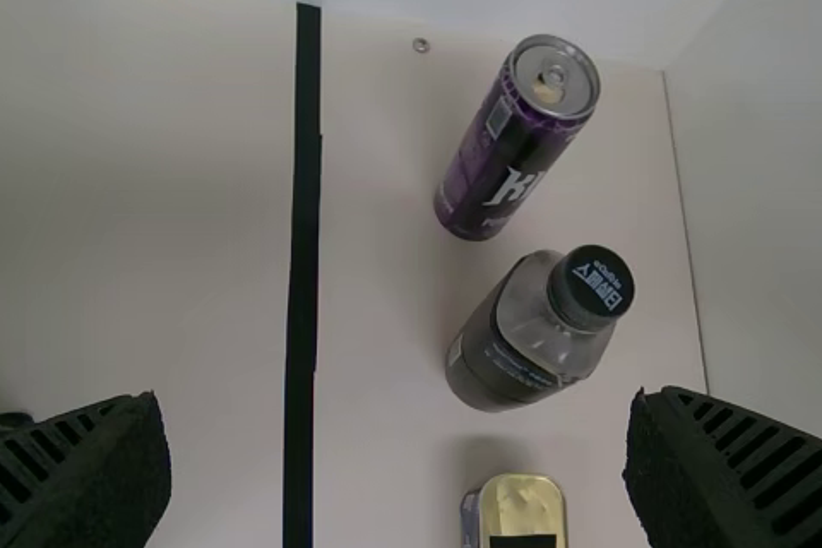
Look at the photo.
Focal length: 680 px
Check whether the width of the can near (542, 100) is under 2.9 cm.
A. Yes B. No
B
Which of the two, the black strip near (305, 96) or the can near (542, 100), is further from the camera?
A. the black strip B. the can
A
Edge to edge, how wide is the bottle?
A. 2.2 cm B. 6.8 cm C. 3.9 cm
B
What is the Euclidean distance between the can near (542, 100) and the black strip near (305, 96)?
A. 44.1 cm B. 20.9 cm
B
